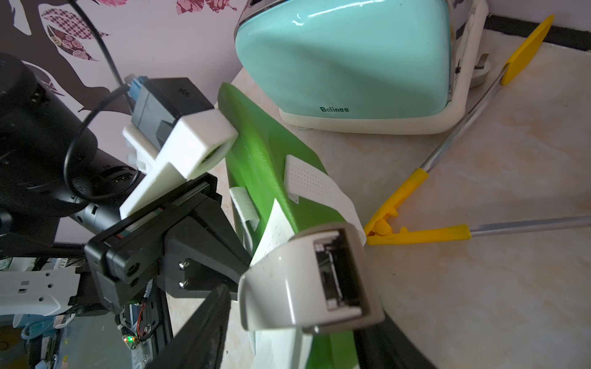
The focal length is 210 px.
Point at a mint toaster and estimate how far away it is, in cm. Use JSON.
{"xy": [364, 67], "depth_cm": 21.2}
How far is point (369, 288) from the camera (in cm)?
6.1
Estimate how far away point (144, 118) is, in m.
0.116
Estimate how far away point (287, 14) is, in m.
0.203
